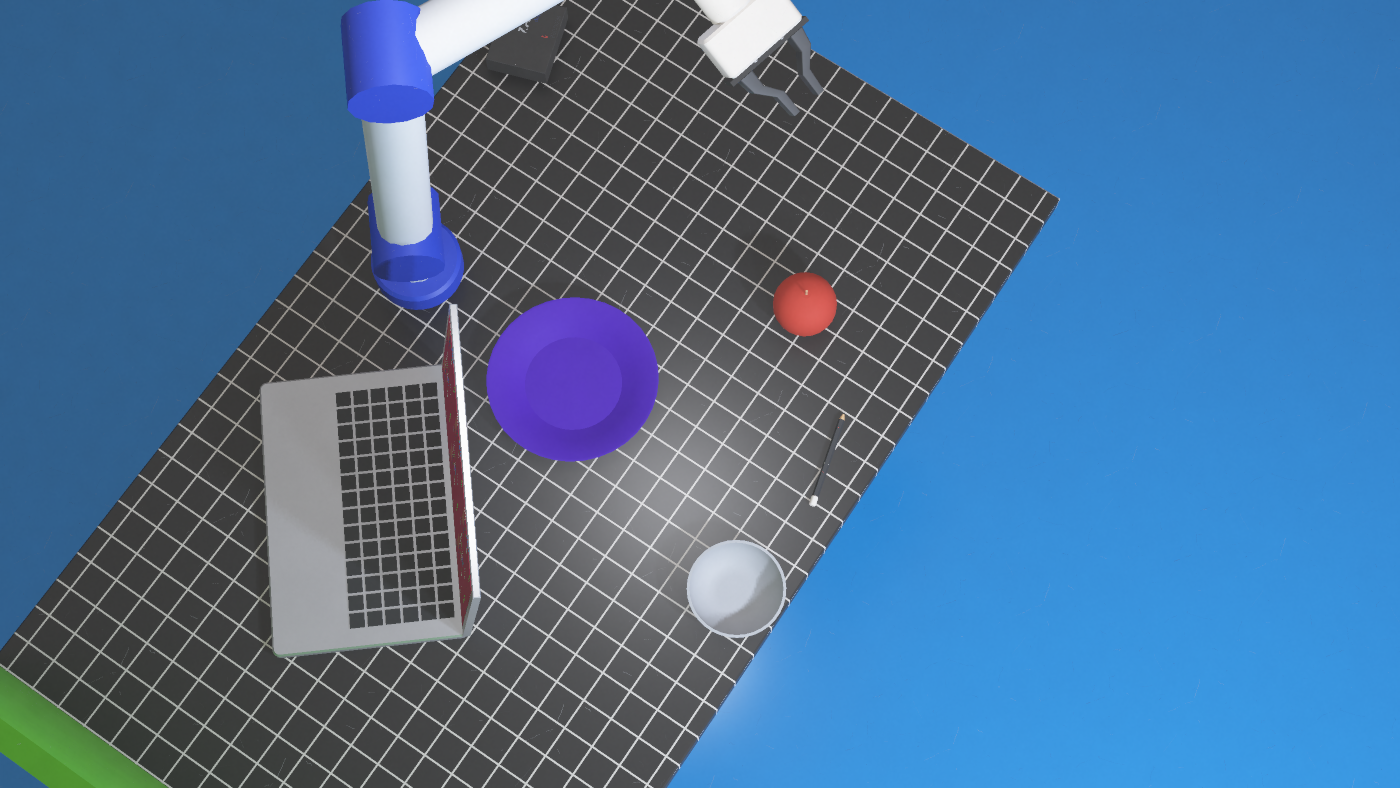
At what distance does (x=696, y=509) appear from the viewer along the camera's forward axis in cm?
218.8

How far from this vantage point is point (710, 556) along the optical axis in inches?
84.65

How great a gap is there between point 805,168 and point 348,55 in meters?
0.686

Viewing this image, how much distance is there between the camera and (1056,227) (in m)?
3.004

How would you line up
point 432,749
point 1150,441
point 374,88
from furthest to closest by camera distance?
point 1150,441
point 432,749
point 374,88

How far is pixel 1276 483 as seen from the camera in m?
2.886

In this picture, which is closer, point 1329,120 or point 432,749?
point 432,749

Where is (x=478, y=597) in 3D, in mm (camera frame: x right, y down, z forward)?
(-215, 198, 1963)

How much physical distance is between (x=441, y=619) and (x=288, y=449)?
0.255m

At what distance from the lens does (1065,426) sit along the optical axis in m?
2.913

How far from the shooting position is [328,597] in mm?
2148

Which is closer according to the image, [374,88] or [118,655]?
[374,88]

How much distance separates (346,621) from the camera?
2.140 meters

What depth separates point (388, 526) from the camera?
217.0 cm

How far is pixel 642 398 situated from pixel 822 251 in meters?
0.269

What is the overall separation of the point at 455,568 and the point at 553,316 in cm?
30.1

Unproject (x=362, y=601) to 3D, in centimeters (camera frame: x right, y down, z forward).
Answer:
(-35.9, 22.0, 214.6)

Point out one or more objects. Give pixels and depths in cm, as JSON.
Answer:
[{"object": "pencil", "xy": [827, 461], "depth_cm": 219.6}, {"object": "box", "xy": [530, 46], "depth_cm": 232.4}]
